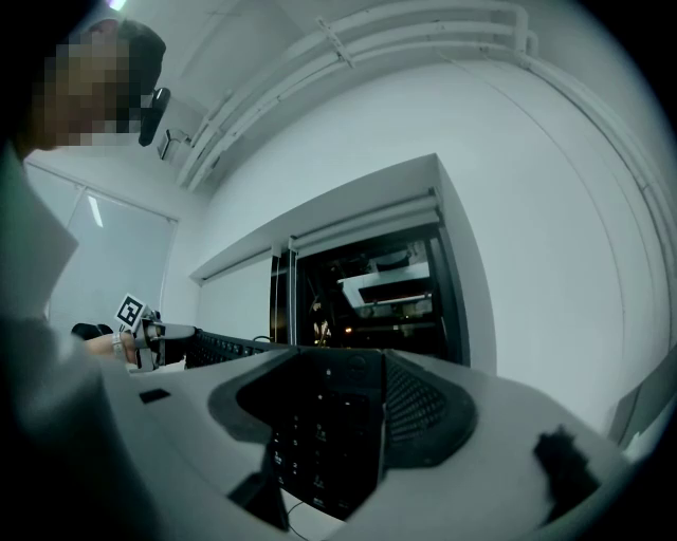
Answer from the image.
- Camera-wise, pixel (197,224) or pixel (285,273), which is closer?
= pixel (285,273)
- Tell me if pixel (202,320) is nearer to the camera than 20 in.
= No
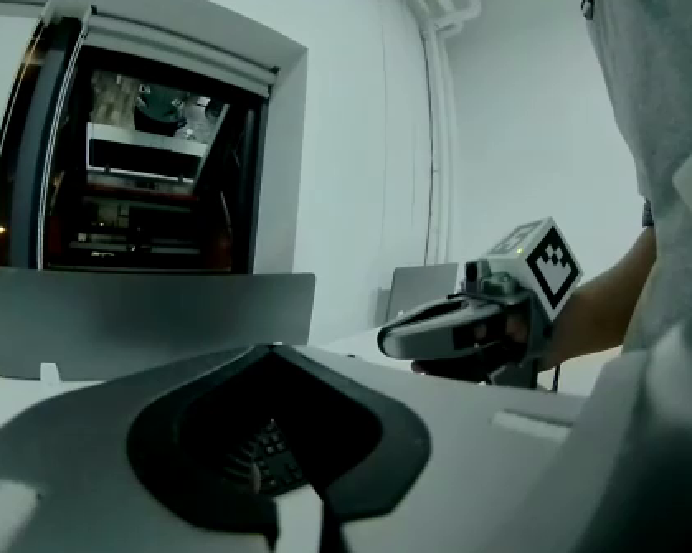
- Camera-wise, pixel (451,342) or pixel (141,337), which is closer?
= pixel (451,342)
- Tell me if pixel (397,215) is nearer to the camera than 70 in.
= Yes
